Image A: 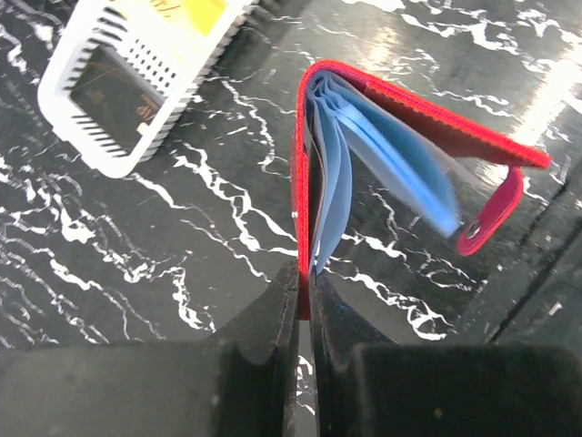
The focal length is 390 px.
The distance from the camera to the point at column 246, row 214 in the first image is 35.2 cm.
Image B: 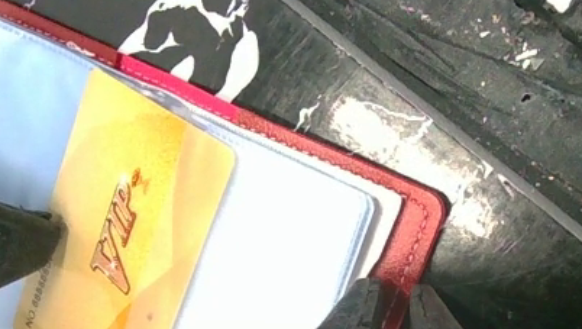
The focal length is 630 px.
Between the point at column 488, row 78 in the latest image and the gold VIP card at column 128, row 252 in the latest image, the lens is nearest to the point at column 488, row 78 in the latest image.
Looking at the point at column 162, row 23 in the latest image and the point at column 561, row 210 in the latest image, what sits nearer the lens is the point at column 561, row 210 in the latest image.
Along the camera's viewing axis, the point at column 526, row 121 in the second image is 14.5 cm out.
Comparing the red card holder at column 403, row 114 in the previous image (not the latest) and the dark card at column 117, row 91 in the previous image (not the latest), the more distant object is the dark card.
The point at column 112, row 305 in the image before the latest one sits 42.1 cm from the camera.
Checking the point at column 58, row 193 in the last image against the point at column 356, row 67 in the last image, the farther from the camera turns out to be the point at column 58, row 193 in the last image.
